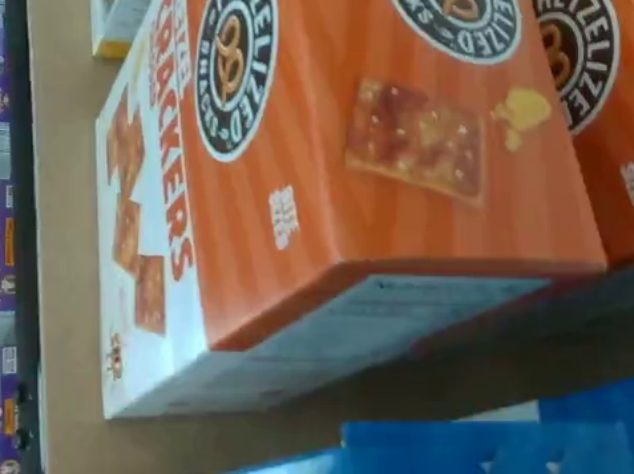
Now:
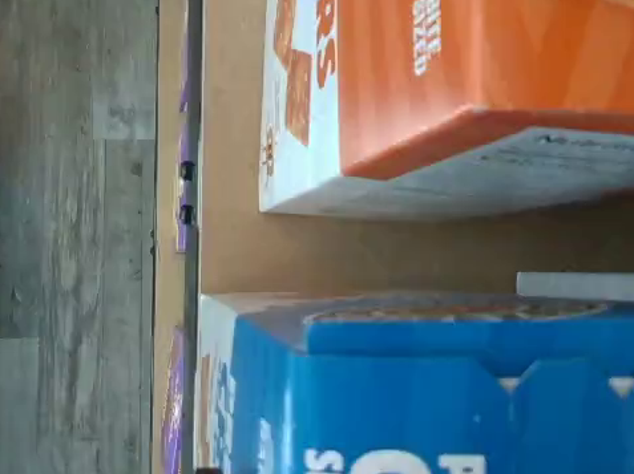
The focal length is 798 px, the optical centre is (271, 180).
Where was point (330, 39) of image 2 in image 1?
[185, 238]
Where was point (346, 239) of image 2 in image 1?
[190, 436]
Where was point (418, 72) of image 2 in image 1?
[280, 247]
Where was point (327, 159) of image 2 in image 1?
[190, 341]
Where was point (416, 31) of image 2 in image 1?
[274, 217]
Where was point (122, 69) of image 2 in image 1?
out of view
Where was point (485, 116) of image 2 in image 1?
[341, 268]
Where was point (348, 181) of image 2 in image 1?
[212, 357]
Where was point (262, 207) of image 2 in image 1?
[107, 414]
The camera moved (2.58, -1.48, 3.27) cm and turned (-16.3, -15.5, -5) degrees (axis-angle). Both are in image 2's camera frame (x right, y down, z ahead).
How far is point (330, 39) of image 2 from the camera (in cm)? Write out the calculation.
Same point in image 1: (185, 238)
Lens distortion: small
Without the rotation = (185, 238) rotated by (16.3, 15.5, 5) degrees = (409, 8)
Shift in x = 409 − 330 = 79 px
Pixels from centre = 409 − 271 = 138 px
Depth = (focal length × move right − pixels from centre × move ahead) / shift = (798 × 2.58 − 138 × 3.27) / 79 = (2058.84 − 451.26) / 79 = 1607.58 / 79 = 20.3 cm
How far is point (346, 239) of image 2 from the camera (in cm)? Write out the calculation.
Same point in image 1: (190, 436)
Lens distortion: small
Without the rotation = (190, 436) rotated by (16.3, 15.5, 5) degrees = (396, 202)
Shift in x = 396 − 346 = 50 px
Pixels from centre = 396 − 271 = 125 px
Depth = (focal length × move right − pixels from centre × move ahead) / shift = (798 × 2.58 − 125 × 3.27) / 50 = (2058.84 − 408.75) / 50 = 1650.09 / 50 = 33.0 cm
